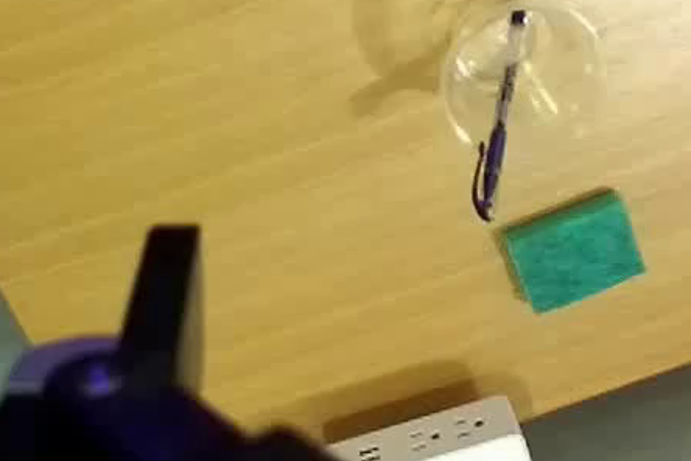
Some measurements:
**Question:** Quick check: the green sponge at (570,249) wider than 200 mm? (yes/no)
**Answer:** no

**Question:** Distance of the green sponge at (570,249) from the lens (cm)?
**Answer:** about 76 cm

